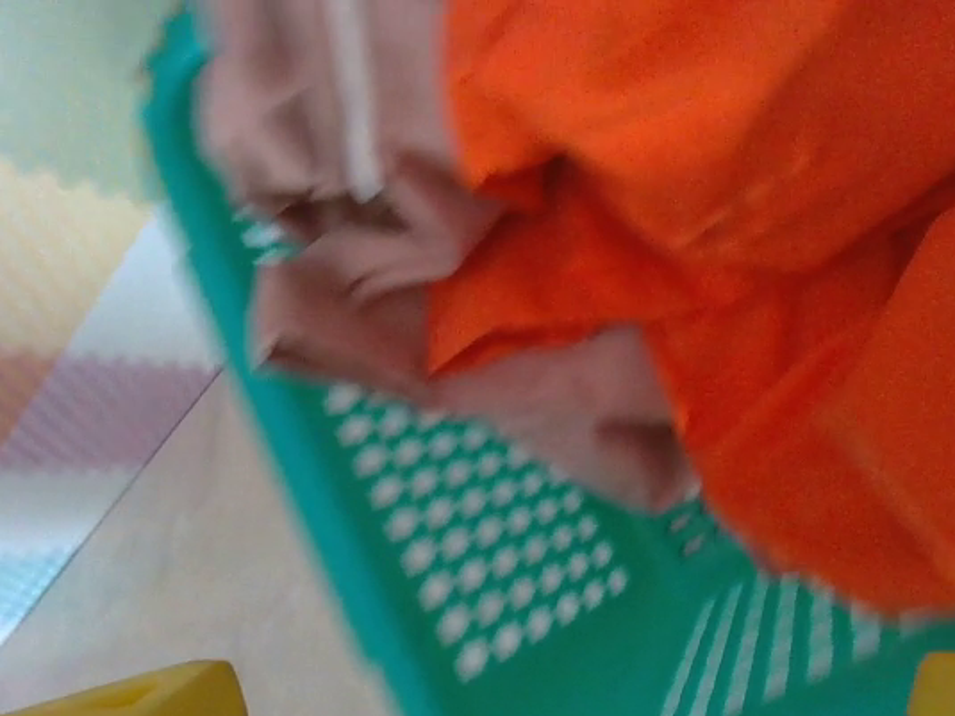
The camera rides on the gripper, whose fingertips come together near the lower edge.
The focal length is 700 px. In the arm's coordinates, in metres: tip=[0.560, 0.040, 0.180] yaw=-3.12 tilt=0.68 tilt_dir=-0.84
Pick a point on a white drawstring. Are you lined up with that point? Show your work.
White drawstring: pixel (352, 108)
Spot straight below the gripper: (792, 554)
Offset right in the image ≈ -0.072 m
Offset up in the image ≈ 0.112 m
Image right, in the arm's axes = (cos(yaw), sin(yaw)) = (cos(-3.12), sin(-3.12)) = (-1.000, -0.022)
Image up, in the arm's axes = (-sin(yaw), cos(yaw)) = (0.022, -1.000)
Move = offset right × image right + offset up × image up = -0.072 × (-1.000, -0.022) + 0.112 × (0.022, -1.000) = (0.074, -0.110) m
Target = tip + move = (0.560, 0.040) + (0.074, -0.110) = (0.634, -0.070) m
Length of the move = √(0.074² + (-0.110)²) = 0.133 m
Lined up (within 0.02 m)? 0.133 ≥ 0.02, so no
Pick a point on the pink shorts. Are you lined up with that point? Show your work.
Pink shorts: pixel (357, 197)
Spot straight below the gripper: (792, 554)
Offset right in the image ≈ -0.091 m
Offset up in the image ≈ 0.102 m
Image right, in the arm's axes = (cos(yaw), sin(yaw)) = (cos(-3.12), sin(-3.12)) = (-1.000, -0.022)
Image up, in the arm's axes = (-sin(yaw), cos(yaw)) = (0.022, -1.000)
Move = offset right × image right + offset up × image up = -0.091 × (-1.000, -0.022) + 0.102 × (0.022, -1.000) = (0.093, -0.100) m
Target = tip + move = (0.560, 0.040) + (0.093, -0.100) = (0.653, -0.060) m
Length of the move = √(0.093² + (-0.100)²) = 0.137 m
Lined up (within 0.02 m)? 0.137 ≥ 0.02, so no
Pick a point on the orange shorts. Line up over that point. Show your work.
Orange shorts: pixel (857, 268)
Spot straight below the gripper: (792, 554)
Offset right in the image ≈ 0.027 m
Offset up in the image ≈ 0.079 m
Image right, in the arm's axes = (cos(yaw), sin(yaw)) = (cos(-3.12), sin(-3.12)) = (-1.000, -0.022)
Image up, in the arm's axes = (-sin(yaw), cos(yaw)) = (0.022, -1.000)
Move = offset right × image right + offset up × image up = 0.027 × (-1.000, -0.022) + 0.079 × (0.022, -1.000) = (-0.025, -0.080) m
Target = tip + move = (0.560, 0.040) + (-0.025, -0.080) = (0.535, -0.040) m
Length of the move = √((-0.025)² + (-0.080)²) = 0.084 m
Lined up already (within 0.02 m)? 0.084 ≥ 0.02, so no
